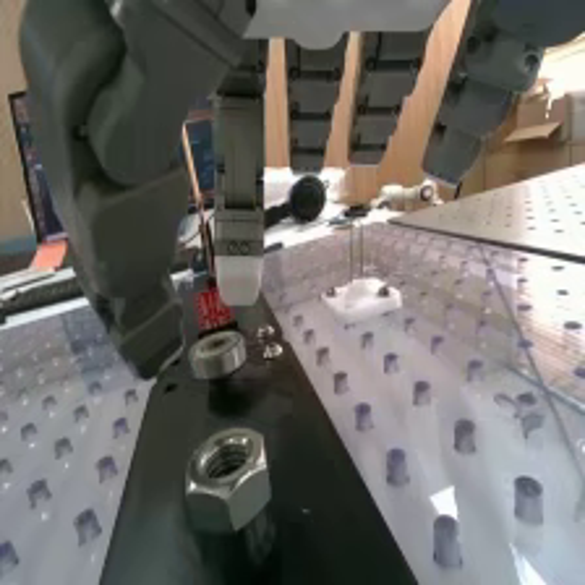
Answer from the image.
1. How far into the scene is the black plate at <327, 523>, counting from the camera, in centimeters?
Approximately 8.7 centimetres.
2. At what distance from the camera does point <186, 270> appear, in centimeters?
80.3 centimetres, roughly.
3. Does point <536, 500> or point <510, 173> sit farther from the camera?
I'd go with point <510, 173>.
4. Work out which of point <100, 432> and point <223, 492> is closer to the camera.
Point <223, 492>, by the look of it.
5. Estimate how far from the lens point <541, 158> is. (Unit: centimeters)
Its depth is about 255.1 centimetres.
